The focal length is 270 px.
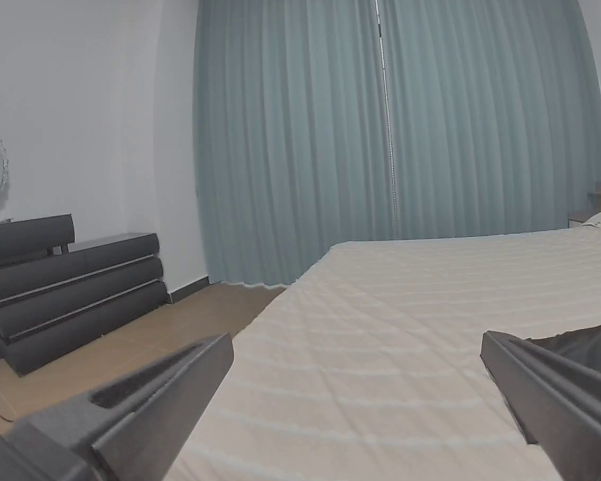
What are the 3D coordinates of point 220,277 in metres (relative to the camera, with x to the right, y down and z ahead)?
(-0.700, 0.328, 2.410)

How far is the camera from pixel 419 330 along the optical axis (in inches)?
22.50

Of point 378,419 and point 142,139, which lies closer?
point 378,419

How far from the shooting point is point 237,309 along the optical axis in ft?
6.171

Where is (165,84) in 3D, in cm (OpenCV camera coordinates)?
(-109.8, -115.8, 187.0)

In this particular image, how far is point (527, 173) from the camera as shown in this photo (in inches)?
55.37

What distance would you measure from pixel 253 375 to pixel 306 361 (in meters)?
0.106

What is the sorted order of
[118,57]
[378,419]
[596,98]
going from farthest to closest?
[118,57] → [596,98] → [378,419]

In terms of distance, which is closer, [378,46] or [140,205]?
[378,46]

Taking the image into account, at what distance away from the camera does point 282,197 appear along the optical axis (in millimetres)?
2053

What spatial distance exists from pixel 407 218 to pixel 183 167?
1.776 meters

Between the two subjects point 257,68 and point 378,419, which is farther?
point 257,68

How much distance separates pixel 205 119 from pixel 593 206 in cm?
315.7

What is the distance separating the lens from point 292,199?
2.031m

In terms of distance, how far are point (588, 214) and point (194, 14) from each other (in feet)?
11.910

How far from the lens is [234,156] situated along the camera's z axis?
2.130m

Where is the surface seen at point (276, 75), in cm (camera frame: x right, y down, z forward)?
(-22.5, -124.0, 188.0)

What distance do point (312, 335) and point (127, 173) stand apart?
204.0cm

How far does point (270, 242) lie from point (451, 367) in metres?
1.824

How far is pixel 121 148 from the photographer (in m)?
1.943

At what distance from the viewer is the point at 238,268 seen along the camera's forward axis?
232.6 centimetres

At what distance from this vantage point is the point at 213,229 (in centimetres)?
232.6

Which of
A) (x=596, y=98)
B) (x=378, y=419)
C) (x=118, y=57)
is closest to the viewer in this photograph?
(x=378, y=419)
